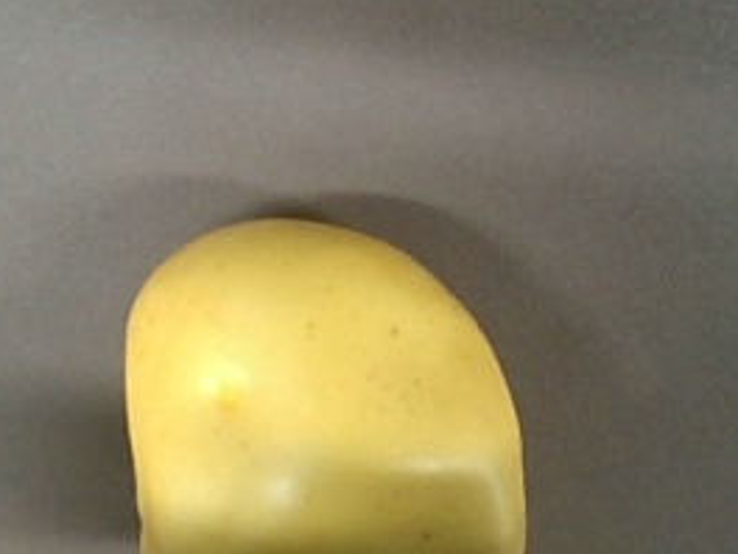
The photo places the spot at pixel <199, 214> at a depth of 6.3 in.
The distance from the camera to the yellow potato at <325, 510> is 5.4 in.
distance from the spot at pixel <118, 412> to the spot at pixel <60, 32> is roughly 2.4 in
The Euclidean distance from the yellow potato at <325, 510> to the spot at pixel <722, 306> measures 2.8 in.
Looking through the camera, the spot at pixel <160, 297> is about 5.8 in away.
The spot at pixel <722, 306> sits 6.5 in from the camera.
